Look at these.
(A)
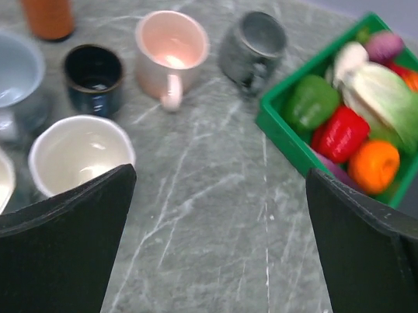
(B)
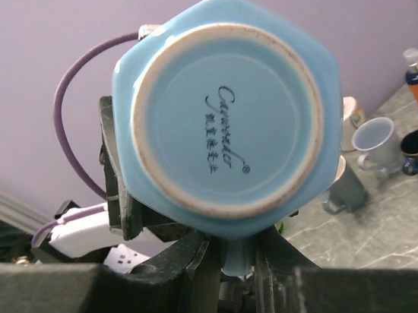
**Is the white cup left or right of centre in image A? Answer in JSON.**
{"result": "left"}

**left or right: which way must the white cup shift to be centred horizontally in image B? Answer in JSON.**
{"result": "left"}

